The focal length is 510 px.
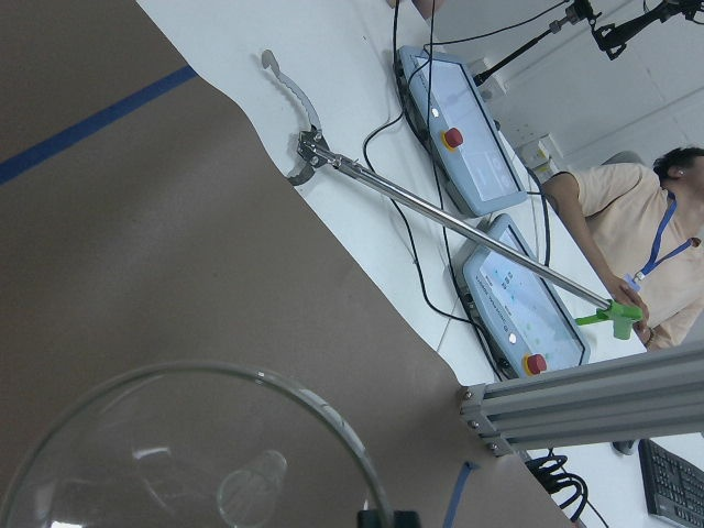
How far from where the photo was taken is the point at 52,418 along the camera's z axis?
0.25m

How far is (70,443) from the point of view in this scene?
0.23m

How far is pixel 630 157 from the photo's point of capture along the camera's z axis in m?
1.40

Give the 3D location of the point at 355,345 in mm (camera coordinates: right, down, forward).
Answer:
(3, 63, 409)

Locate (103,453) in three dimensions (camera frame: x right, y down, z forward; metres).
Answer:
(-0.109, 0.082, 0.224)

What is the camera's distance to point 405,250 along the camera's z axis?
0.67m

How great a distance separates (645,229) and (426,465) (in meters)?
1.22

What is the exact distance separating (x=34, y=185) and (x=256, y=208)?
14.8 cm

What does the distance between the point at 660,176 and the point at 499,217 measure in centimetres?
93.3

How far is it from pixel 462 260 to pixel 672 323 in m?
1.03

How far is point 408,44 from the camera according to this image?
0.88 m

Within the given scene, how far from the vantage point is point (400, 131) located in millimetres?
769

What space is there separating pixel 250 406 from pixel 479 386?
0.27 m

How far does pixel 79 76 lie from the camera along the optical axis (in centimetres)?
32.3

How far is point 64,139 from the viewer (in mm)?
304

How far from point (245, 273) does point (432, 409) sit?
206mm

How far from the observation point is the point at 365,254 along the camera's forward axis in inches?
24.15

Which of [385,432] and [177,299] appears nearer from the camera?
[177,299]

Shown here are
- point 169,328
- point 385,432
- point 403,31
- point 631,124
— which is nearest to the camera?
point 169,328

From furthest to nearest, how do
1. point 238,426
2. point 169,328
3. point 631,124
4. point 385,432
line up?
point 631,124
point 385,432
point 169,328
point 238,426

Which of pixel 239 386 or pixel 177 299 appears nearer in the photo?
pixel 239 386

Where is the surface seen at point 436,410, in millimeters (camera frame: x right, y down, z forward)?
(73, 126, 448)

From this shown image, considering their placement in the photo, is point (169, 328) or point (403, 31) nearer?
point (169, 328)
